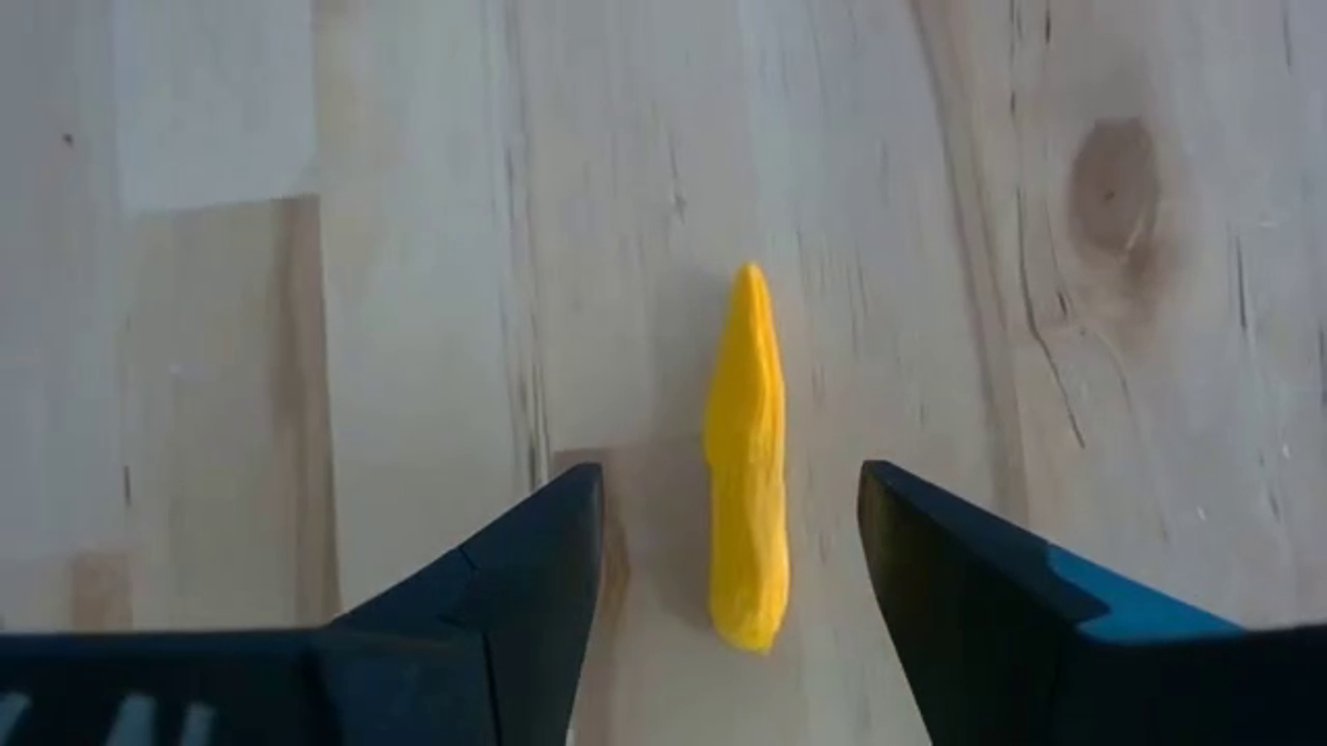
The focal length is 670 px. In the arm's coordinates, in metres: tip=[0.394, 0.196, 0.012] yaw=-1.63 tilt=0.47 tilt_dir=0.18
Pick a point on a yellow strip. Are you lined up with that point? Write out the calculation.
Yellow strip: at (747, 467)
Spot straight below the gripper: (737, 488)
Offset right in the image ≈ 0.002 m
Offset up in the image ≈ 0.004 m
Image right, in the arm's axes = (cos(yaw), sin(yaw)) = (cos(-1.63), sin(-1.63)) = (-0.059, -0.998)
Image up, in the arm's axes = (-sin(yaw), cos(yaw)) = (0.998, -0.059)
Move = offset right × image right + offset up × image up = 0.002 × (-0.059, -0.998) + 0.004 × (0.998, -0.059) = (0.004, -0.002) m
Goal = tip + move = (0.394, 0.196) + (0.004, -0.002) = (0.398, 0.194) m
Length of the move = √(0.004² + (-0.002)²) = 0.004 m
Lined up (within 0.02 m)? 0.004 < 0.02, so yes
